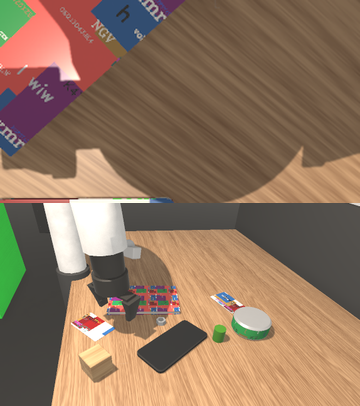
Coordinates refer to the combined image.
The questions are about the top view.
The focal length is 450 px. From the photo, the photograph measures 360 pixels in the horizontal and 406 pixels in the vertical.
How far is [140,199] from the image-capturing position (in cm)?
15.0

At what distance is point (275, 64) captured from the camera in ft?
0.47

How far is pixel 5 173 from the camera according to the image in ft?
0.47

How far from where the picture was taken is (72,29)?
0.406 ft

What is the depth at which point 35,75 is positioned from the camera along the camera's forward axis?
12.6 centimetres

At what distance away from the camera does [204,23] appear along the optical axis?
0.14m
